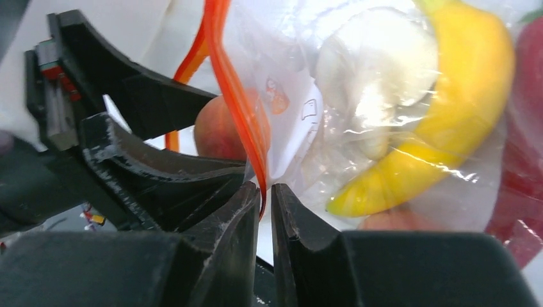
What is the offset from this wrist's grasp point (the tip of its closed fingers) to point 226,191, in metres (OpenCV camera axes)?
(-0.026, 0.008, 0.036)

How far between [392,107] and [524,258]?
0.118 metres

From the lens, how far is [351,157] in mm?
208

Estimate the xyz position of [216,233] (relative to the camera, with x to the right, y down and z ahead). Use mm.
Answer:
(-15, 24, 80)

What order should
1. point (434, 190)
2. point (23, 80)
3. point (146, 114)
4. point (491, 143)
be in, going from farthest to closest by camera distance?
point (146, 114) > point (434, 190) > point (491, 143) > point (23, 80)

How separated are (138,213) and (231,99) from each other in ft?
0.253

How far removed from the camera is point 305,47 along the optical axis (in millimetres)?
222

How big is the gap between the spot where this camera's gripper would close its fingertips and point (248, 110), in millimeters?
45

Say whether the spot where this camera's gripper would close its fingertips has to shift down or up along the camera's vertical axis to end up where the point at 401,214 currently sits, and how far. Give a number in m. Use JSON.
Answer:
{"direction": "down", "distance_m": 0.026}

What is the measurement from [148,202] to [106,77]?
0.311 feet

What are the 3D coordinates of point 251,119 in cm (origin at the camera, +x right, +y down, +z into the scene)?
(-1.0, -1.8, 15.7)

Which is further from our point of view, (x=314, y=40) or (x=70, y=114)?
(x=314, y=40)

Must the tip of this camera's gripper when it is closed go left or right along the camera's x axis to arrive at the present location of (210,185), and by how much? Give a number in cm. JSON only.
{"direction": "left", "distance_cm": 3.4}

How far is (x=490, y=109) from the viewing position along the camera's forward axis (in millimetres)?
148

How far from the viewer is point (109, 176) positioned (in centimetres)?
11.4

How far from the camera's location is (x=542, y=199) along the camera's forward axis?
6.03 inches

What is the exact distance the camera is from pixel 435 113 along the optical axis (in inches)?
6.44

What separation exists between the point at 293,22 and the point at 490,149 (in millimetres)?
165

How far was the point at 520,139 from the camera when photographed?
0.497ft

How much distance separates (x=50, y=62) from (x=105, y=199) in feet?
0.237

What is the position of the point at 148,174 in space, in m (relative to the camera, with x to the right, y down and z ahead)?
(-0.054, 0.010, 0.124)

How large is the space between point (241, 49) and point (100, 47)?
11.6cm

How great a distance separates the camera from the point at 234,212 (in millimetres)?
99

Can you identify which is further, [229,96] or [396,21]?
[396,21]

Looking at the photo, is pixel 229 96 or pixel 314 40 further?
pixel 314 40

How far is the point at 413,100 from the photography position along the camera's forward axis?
17.2cm

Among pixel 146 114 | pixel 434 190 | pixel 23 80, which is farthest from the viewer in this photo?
pixel 146 114
